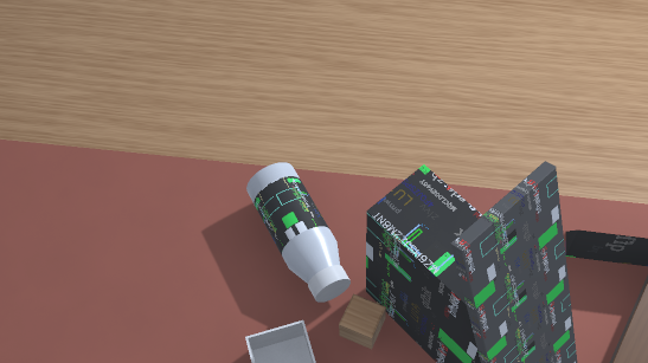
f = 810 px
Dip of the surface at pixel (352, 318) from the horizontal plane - 0 deg
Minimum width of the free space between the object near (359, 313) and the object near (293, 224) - 11 mm
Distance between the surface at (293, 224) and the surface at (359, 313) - 85 mm
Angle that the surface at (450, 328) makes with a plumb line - 0 deg
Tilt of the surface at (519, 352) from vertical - 20 deg
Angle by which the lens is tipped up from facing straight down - 31 deg
